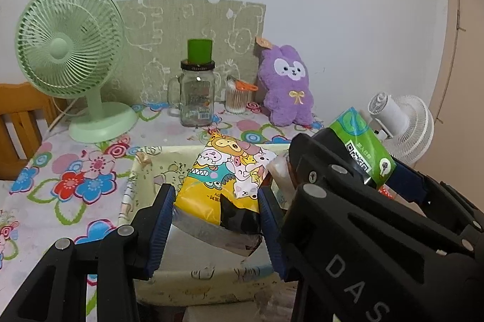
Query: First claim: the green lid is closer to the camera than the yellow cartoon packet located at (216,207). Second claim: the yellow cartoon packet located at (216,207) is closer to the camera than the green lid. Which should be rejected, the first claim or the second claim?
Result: the first claim
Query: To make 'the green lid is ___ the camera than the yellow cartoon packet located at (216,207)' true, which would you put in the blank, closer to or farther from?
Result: farther from
